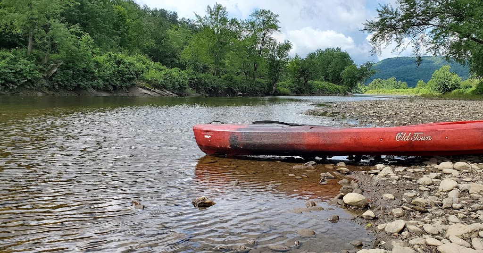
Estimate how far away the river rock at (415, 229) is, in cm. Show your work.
Opposite edges: (405, 226), (422, 231)
True span ≈ 18.0 cm
Span in pixels = √((422 - 405)² + (231 - 226)²) = 18 px
Focal length ≈ 300 px
Distance from the camera = focal length × true span / span in pixels = 300 × 18.0 / 18 = 300.0 cm
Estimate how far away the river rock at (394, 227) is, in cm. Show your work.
Opposite edges: (384, 230), (405, 223)
True span ≈ 23.2 cm
Span in pixels = √((405 - 384)² + (230 - 223)²) = 22 px
Distance from the camera = focal length × true span / span in pixels = 300 × 23.2 / 22 = 316.4 cm
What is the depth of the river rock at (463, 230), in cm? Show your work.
Opposite edges: (446, 230), (482, 230)
True span ≈ 35.2 cm
Span in pixels = 482 - 446 = 36 px
Distance from the camera = focal length × true span / span in pixels = 300 × 35.2 / 36 = 293.3 cm
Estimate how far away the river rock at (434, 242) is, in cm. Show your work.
Opposite edges: (425, 241), (443, 243)
True span ≈ 16.6 cm
Span in pixels = √((443 - 425)² + (243 - 241)²) = 18 px
Distance from the camera = focal length × true span / span in pixels = 300 × 16.6 / 18 = 276.7 cm
